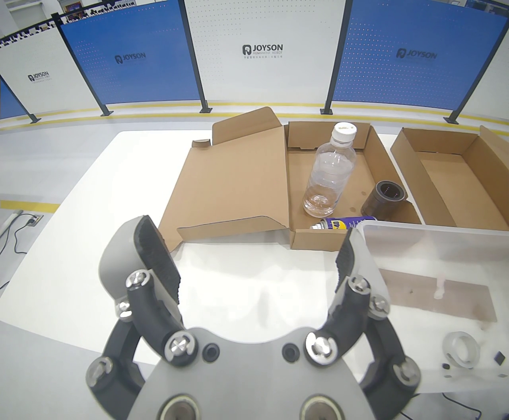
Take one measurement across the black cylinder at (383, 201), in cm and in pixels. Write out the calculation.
Actual span ≈ 5.1 cm
Opposite edges: (370, 193), (395, 209)
Apparent span = √((395 − 370)² + (209 − 193)²) = 30 px
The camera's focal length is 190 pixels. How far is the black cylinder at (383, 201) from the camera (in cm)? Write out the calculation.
Distance = focal length × actual span ÷ apparent span = 190 × 5.1 ÷ 30 = 32.3 cm
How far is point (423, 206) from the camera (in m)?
0.38
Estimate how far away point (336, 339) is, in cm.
6.2
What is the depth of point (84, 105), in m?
2.54
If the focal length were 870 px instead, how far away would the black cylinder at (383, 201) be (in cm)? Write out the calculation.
Distance = focal length × actual span ÷ apparent span = 870 × 5.1 ÷ 30 = 147.9 cm
